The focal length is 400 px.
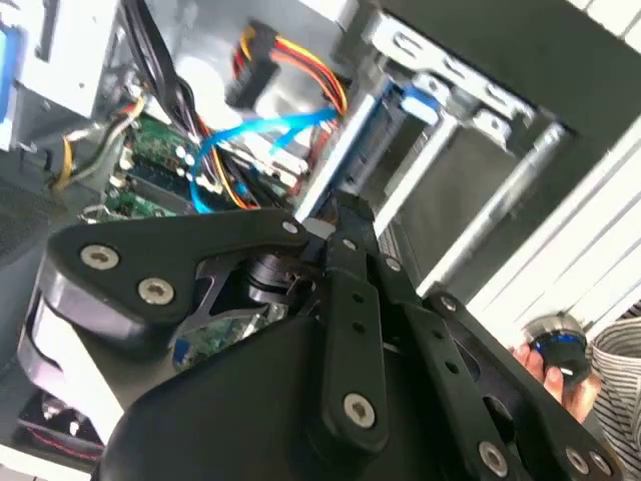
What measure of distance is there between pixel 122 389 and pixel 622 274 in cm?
49.4

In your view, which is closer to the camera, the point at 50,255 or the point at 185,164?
the point at 50,255

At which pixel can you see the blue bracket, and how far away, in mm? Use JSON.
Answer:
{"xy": [405, 99], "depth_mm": 181}

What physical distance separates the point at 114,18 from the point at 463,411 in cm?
19.5

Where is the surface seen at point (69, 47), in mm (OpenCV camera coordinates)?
(-110, -84, 173)

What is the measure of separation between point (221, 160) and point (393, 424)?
255 mm

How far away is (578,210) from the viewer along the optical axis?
37.9 cm

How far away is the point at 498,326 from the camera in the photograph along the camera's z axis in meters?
0.451

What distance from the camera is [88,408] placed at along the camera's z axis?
0.219 ft

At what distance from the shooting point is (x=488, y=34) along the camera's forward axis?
15.6cm

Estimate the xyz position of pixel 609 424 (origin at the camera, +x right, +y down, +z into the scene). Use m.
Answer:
(0.508, 0.325, 0.686)

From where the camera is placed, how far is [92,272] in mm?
68

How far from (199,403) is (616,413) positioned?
87.6 centimetres

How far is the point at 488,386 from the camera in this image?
10.3 cm

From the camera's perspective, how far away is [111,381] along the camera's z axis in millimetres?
63

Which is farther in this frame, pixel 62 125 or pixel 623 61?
pixel 62 125

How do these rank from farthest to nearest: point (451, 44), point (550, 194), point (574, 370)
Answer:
point (574, 370), point (550, 194), point (451, 44)

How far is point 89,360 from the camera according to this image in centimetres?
6.4
